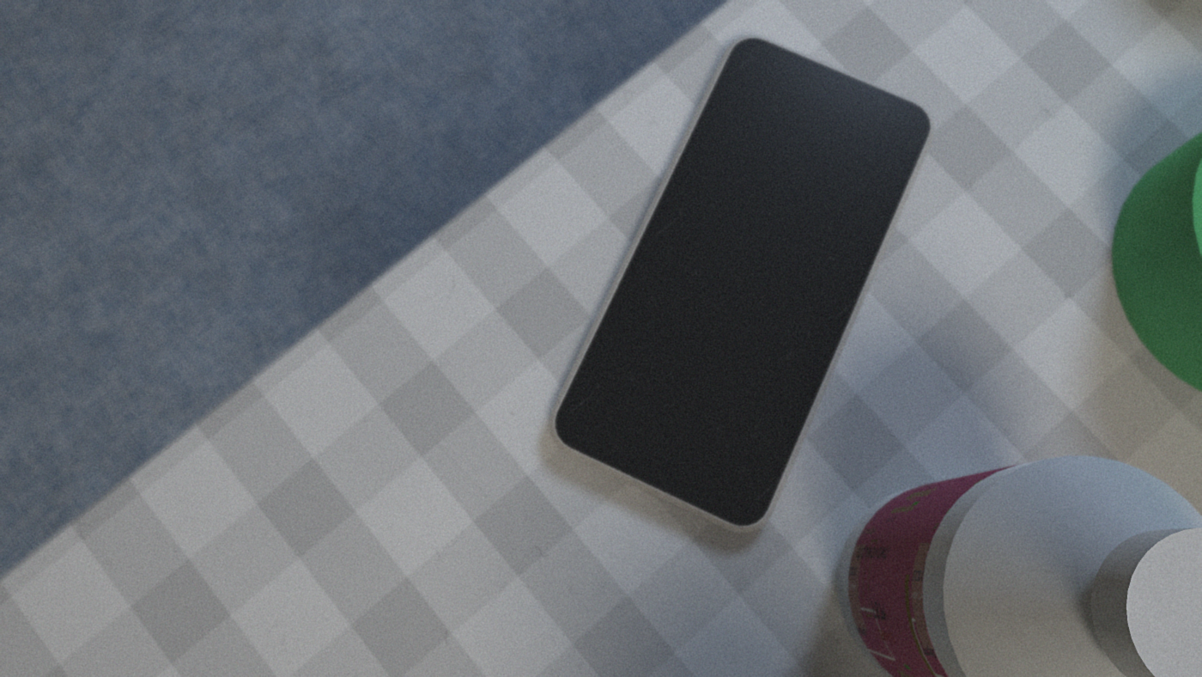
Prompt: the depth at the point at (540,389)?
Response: It's about 13.0 in away.

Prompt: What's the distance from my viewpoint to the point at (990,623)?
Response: I'd say 8.2 in.

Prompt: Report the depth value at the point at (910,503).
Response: Roughly 10.9 in.

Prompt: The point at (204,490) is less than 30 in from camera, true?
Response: yep

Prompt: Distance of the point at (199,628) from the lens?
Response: Approximately 12.4 in.

